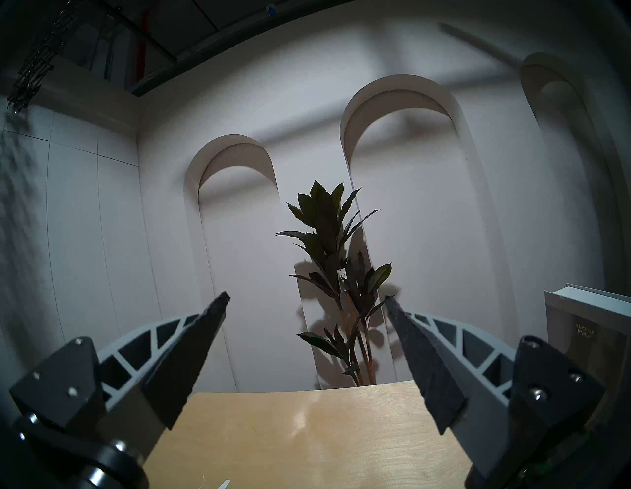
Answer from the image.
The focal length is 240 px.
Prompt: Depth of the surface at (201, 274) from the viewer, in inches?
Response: approx. 72.8 in

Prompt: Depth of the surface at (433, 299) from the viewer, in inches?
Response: approx. 60.8 in

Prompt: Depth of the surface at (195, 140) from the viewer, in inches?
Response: approx. 71.6 in

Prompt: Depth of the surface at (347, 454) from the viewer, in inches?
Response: approx. 15.7 in

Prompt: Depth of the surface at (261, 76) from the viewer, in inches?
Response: approx. 66.6 in

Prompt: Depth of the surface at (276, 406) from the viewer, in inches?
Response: approx. 24.5 in

